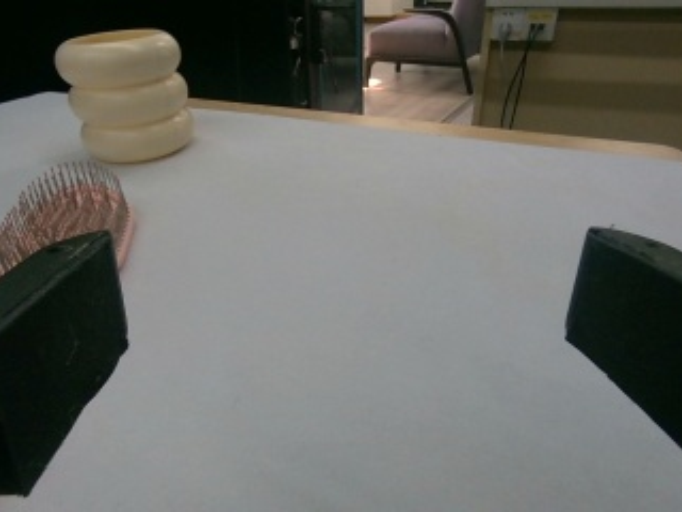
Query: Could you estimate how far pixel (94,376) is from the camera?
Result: 7.7cm
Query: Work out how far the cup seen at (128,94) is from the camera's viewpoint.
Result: 37.0cm
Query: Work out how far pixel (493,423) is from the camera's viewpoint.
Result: 16.8cm
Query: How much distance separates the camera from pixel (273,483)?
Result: 15.0cm
